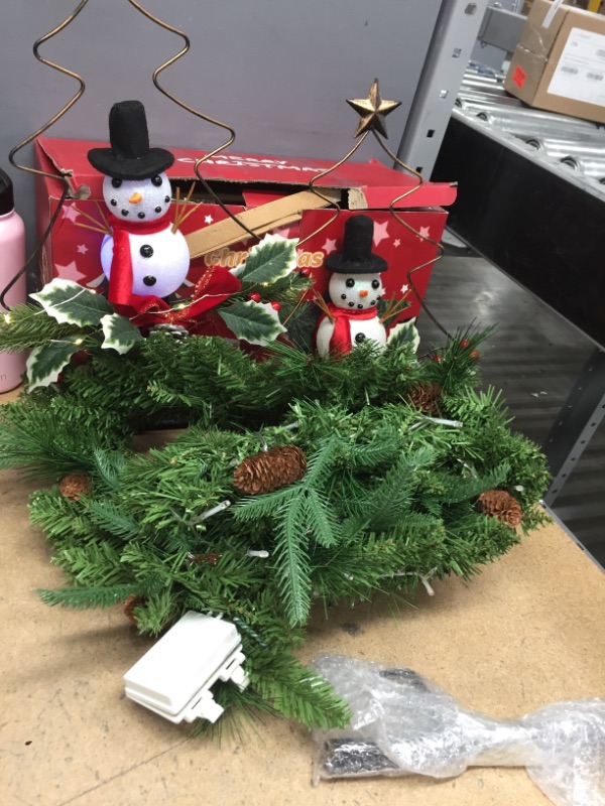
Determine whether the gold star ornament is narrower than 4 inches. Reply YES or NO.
YES
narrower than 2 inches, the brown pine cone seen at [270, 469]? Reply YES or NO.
YES
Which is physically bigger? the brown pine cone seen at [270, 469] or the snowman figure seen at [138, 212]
the snowman figure
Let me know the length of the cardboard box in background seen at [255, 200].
16.1 inches
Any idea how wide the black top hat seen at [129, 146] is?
2.7 inches
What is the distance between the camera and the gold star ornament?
34.7 inches
